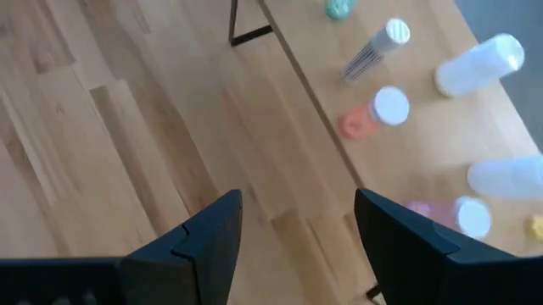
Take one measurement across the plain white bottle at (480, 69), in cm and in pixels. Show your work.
True size ≈ 3.3 cm
Edge pixels: (470, 49), (487, 83)
Apparent size = √((487 − 470)² + (83 − 49)²) = 38 px
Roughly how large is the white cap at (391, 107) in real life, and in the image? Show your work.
True size ≈ 2.6 cm
Edge pixels: (391, 86), (391, 124)
Apparent size = 124 − 86 = 38 px
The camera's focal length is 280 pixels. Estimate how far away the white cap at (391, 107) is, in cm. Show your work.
Depth = focal length × true size / apparent size = 280 × 2.6 / 38 = 19.2 cm
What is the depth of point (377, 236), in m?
0.09
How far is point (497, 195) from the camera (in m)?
0.24
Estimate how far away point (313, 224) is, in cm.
37.7
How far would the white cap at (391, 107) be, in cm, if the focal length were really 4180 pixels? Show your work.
Depth = focal length × true size / apparent size = 4180 × 2.6 / 38 = 286.0 cm
